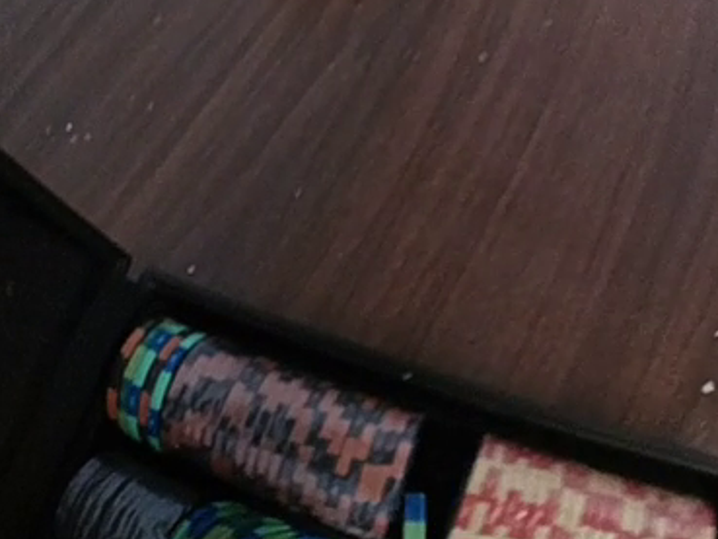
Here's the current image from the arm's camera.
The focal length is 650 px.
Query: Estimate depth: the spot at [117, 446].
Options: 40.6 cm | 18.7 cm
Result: 18.7 cm
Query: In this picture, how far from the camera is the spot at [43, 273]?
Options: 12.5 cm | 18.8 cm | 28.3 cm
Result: 18.8 cm
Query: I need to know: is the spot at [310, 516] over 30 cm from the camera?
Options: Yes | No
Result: No
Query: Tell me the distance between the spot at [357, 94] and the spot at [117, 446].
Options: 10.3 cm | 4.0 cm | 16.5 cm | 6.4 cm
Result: 16.5 cm
